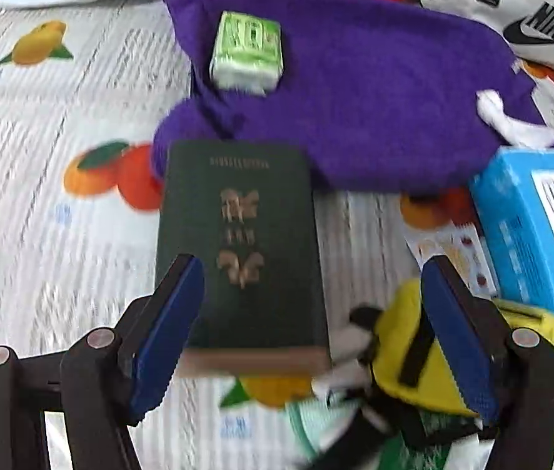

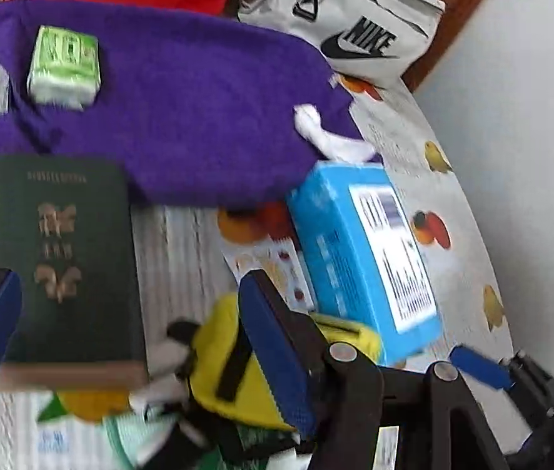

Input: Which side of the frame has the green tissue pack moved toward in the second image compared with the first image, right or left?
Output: left
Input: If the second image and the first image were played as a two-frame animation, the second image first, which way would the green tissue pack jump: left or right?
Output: right
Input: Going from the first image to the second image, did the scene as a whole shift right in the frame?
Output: no
